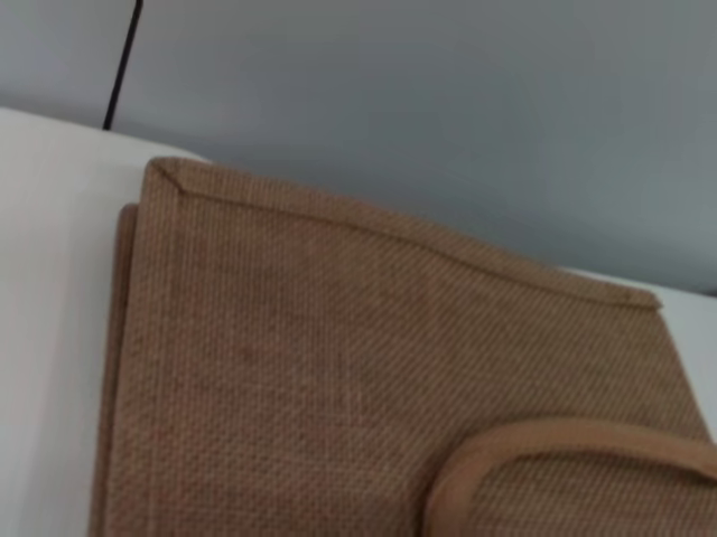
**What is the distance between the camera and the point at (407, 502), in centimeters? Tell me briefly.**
Along the camera's viewing axis, the point at (407, 502) is 23.2 cm out.

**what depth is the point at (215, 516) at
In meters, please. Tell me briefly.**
The z-distance from the camera to the point at (215, 516) is 0.204 m.

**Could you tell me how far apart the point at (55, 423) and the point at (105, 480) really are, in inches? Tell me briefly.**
Straight-line distance, the point at (55, 423) to the point at (105, 480): 1.3 in.

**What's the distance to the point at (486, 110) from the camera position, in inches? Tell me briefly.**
The point at (486, 110) appears at a camera distance of 12.7 in.

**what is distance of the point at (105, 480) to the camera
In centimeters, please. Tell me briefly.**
The point at (105, 480) sits 20.1 cm from the camera.

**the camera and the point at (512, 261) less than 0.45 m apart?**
Yes

